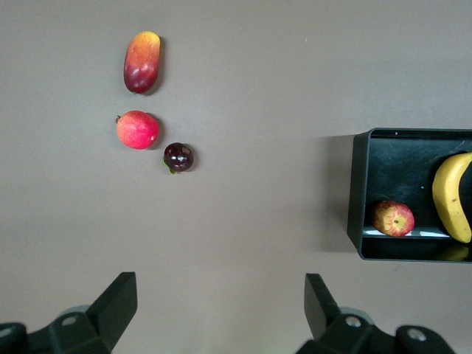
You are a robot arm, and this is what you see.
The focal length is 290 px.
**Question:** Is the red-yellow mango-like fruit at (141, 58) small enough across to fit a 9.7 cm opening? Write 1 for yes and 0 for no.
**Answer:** 1

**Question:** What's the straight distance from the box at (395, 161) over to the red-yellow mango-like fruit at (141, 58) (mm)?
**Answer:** Close to 552 mm.

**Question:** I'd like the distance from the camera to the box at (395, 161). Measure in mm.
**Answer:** I'd say 595 mm.

